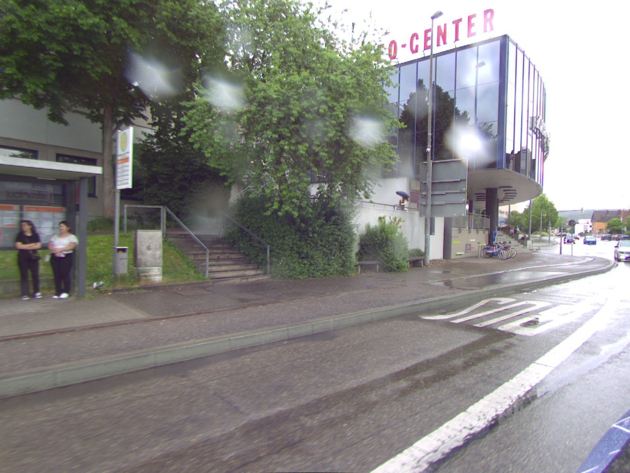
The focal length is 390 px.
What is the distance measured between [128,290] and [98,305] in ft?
5.02

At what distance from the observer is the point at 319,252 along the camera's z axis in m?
13.1

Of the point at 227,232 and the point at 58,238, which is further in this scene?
the point at 227,232

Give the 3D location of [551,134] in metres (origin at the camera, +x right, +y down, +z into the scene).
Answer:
(17.66, -7.31, 29.22)

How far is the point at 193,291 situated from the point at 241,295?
136 centimetres

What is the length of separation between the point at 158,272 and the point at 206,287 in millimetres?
1240

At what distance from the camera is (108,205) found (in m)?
15.7

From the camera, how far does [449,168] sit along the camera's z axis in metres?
19.9

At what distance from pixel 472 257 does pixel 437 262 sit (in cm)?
481

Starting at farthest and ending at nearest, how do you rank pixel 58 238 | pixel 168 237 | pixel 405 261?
pixel 405 261, pixel 168 237, pixel 58 238

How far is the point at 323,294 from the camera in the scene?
377 inches

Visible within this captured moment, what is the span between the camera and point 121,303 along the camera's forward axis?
25.0 ft

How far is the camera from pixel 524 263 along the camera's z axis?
21902 mm

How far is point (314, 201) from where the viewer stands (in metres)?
13.8

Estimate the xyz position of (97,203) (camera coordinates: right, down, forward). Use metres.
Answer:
(-10.56, -1.55, 18.82)

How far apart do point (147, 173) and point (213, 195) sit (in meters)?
3.02

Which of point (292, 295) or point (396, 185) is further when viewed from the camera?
point (396, 185)

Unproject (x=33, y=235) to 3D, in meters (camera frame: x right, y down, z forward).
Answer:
(-5.59, -0.02, 7.71)

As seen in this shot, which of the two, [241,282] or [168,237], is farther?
[168,237]

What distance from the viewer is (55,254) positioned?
7770 millimetres

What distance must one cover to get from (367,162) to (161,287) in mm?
6121

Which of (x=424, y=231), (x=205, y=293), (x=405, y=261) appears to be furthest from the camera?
(x=424, y=231)

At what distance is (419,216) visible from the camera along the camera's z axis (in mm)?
21215
